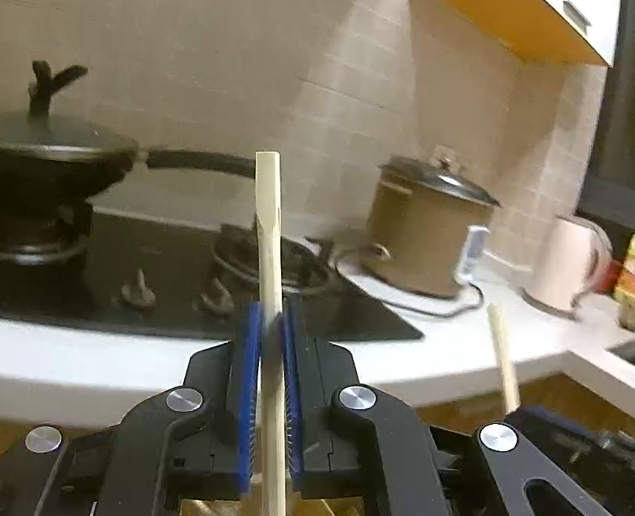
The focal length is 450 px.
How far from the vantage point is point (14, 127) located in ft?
1.441

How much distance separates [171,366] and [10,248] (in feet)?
0.904

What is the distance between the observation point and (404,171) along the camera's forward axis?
882 mm

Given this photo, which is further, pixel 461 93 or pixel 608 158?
pixel 608 158

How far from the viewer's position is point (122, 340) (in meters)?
0.424

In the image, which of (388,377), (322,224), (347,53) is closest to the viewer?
(388,377)

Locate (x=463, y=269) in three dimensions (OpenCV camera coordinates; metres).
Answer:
(0.299, 0.029, 0.894)

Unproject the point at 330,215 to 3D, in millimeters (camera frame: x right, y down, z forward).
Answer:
(34, -107, 1136)

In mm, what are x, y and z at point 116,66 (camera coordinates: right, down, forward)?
(-388, -366, 760)

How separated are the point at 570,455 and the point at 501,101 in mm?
1385

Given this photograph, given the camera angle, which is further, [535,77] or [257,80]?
[535,77]

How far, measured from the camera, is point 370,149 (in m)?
1.125

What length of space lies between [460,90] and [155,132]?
2.836ft

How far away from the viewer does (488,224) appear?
0.903m

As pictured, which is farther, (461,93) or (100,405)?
(461,93)

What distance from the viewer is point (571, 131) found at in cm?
124.9

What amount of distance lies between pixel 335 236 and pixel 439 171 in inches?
13.67

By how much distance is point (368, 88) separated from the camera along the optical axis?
1057 millimetres

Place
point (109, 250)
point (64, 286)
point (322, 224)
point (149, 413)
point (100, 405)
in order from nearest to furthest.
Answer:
point (149, 413)
point (100, 405)
point (64, 286)
point (109, 250)
point (322, 224)

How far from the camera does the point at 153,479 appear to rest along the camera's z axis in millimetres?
64

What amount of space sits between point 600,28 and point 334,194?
0.887m

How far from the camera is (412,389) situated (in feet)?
1.831

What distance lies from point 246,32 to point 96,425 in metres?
0.810
